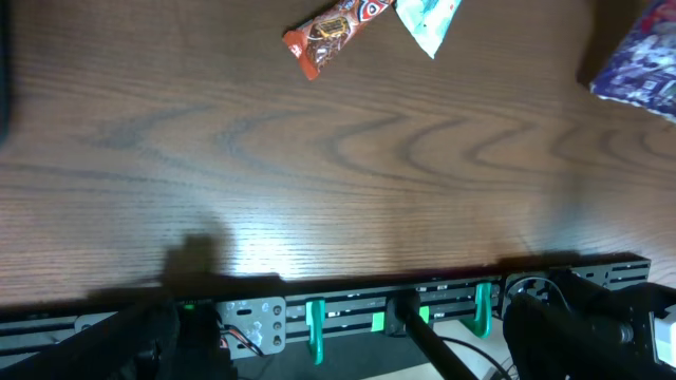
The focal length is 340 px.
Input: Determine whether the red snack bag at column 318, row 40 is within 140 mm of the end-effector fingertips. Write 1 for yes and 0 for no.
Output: 0
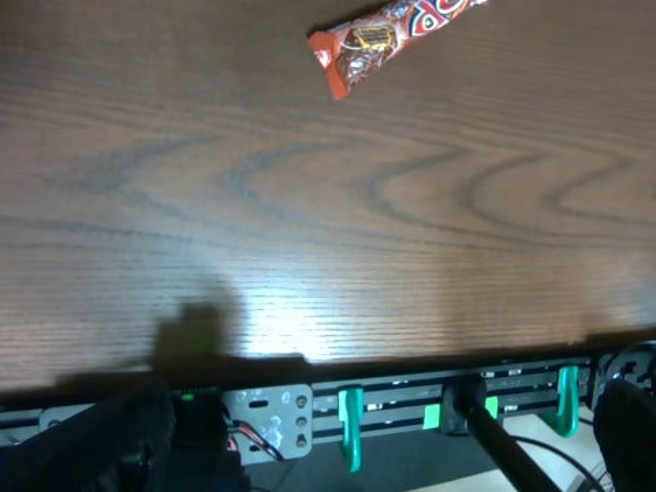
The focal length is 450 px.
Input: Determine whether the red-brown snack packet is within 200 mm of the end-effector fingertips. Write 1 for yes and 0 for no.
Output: 0
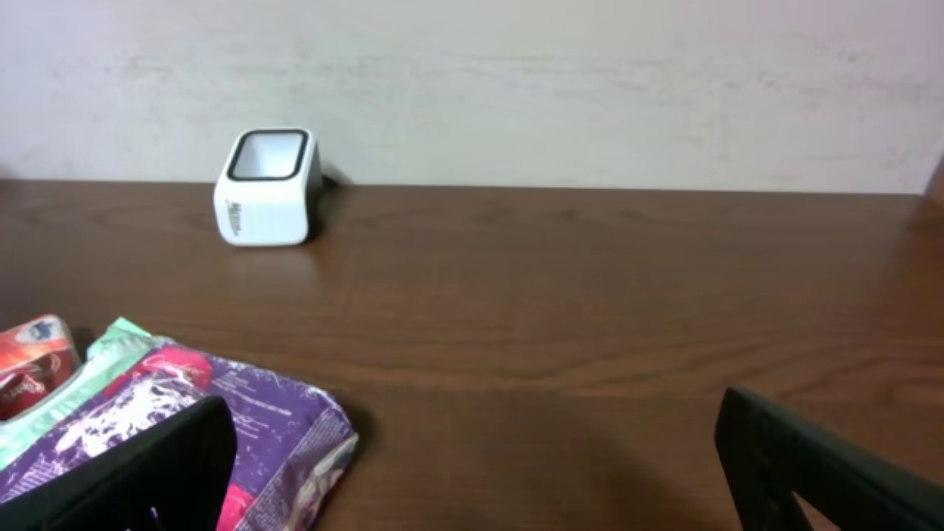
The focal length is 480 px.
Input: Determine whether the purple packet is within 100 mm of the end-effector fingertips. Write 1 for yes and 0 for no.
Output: 0
